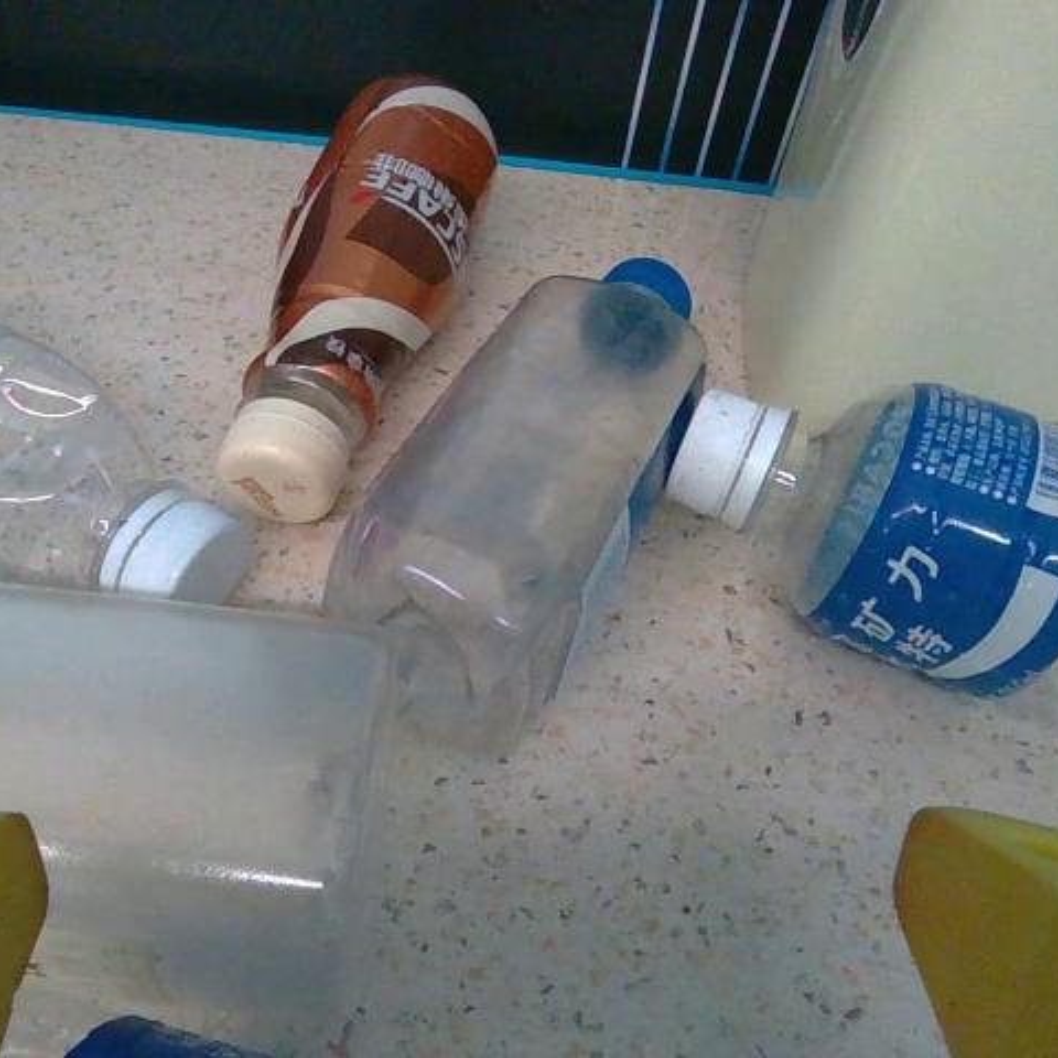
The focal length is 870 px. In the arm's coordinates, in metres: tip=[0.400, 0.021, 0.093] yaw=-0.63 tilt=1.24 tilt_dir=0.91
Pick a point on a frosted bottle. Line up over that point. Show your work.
Frosted bottle: pixel (36, 730)
Where the gripper would land: below the image
Gap right in the image ≈ -0.062 m
Gap up in the image ≈ 0.029 m
Image right, in the arm's axes = (cos(yaw), sin(yaw)) = (cos(-0.63), sin(-0.63)) = (0.808, -0.589)
Image up, in the arm's axes = (-sin(yaw), cos(yaw)) = (0.589, 0.808)
Move = gap right · image right + gap up · image up = -0.062 · (0.808, -0.589) + 0.029 · (0.589, 0.808) = (-0.033, 0.060) m
Goal = tip + move = (0.400, 0.021) + (-0.033, 0.060) = (0.367, 0.081) m
Length of the move = √((-0.033)² + 0.060²) = 0.068 m
Lined up already (within 0.02 m)? 0.068 ≥ 0.02, so no
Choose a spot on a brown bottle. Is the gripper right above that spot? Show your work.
Brown bottle: pixel (375, 245)
Where the gripper would land: below the image
Gap right in the image ≈ -0.022 m
Gap up in the image ≈ 0.190 m
Image right, in the arm's axes = (cos(yaw), sin(yaw)) = (cos(-0.63), sin(-0.63)) = (0.808, -0.589)
Image up, in the arm's axes = (-sin(yaw), cos(yaw)) = (0.589, 0.808)
Move = gap right · image right + gap up · image up = -0.022 · (0.808, -0.589) + 0.190 · (0.589, 0.808) = (0.094, 0.166) m
Goal = tip + move = (0.400, 0.021) + (0.094, 0.166) = (0.494, 0.187) m
Length of the move = √(0.094² + 0.166²) = 0.191 m
Lined up (within 0.02 m)? 0.191 ≥ 0.02, so no
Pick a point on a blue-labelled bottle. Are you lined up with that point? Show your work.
Blue-labelled bottle: pixel (948, 541)
Where the gripper would land: below the image
Gap right in the image ≈ 0.102 m
Gap up in the image ≈ 0.081 m
Image right, in the arm's axes = (cos(yaw), sin(yaw)) = (cos(-0.63), sin(-0.63)) = (0.808, -0.589)
Image up, in the arm's axes = (-sin(yaw), cos(yaw)) = (0.589, 0.808)
Move = gap right · image right + gap up · image up = 0.102 · (0.808, -0.589) + 0.081 · (0.589, 0.808) = (0.130, 0.005) m
Goal = tip + move = (0.400, 0.021) + (0.130, 0.005) = (0.530, 0.026) m
Length of the move = √(0.130² + 0.005²) = 0.130 m
Lined up (within 0.02 m)? 0.130 ≥ 0.02, so no
